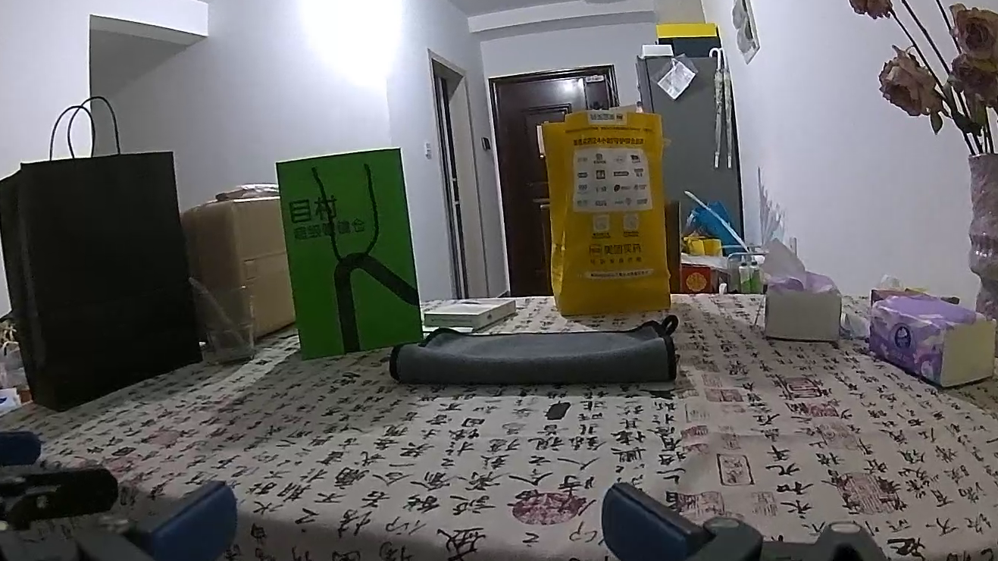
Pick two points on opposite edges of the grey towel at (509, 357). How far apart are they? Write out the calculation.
Actual size ≈ 29.0 cm
Opposite edges: (390, 365), (674, 348)
Size in pixels = √((674 - 390)² + (365 - 348)²) = 285 px
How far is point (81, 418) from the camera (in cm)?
58.8
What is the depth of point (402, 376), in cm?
59.4
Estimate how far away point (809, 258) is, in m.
1.621
